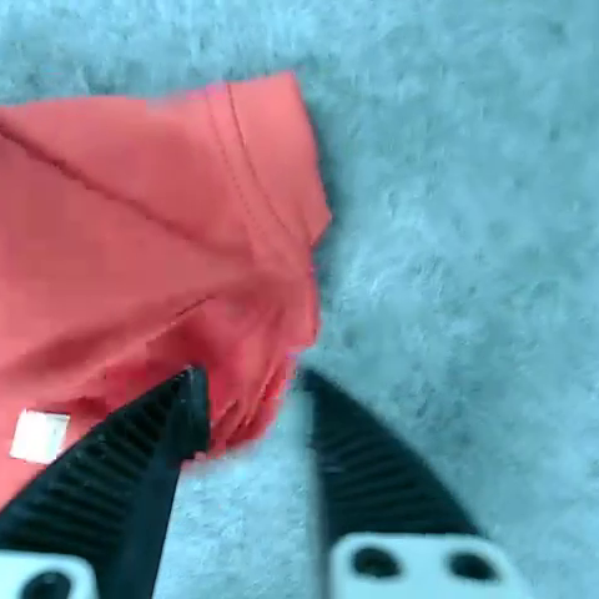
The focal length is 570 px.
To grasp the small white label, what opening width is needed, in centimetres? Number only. 1.6
